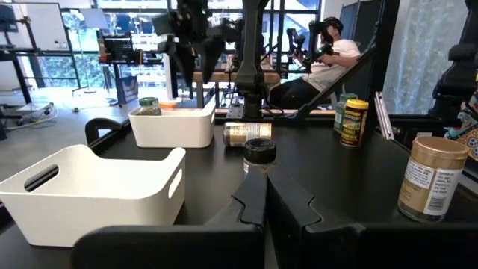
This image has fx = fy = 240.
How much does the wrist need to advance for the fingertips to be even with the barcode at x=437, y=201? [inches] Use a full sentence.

The forward distance from the fingertips along the gripper's axis to the barcode at x=437, y=201 is 7.1 in.

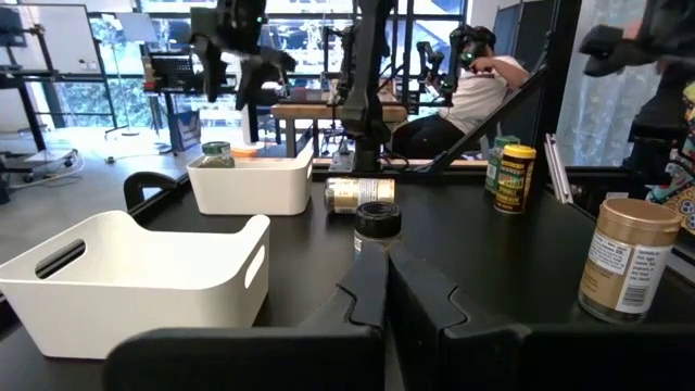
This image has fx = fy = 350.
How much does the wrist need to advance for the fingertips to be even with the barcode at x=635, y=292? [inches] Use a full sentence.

The forward distance from the fingertips along the gripper's axis to the barcode at x=635, y=292 is 7.1 in.

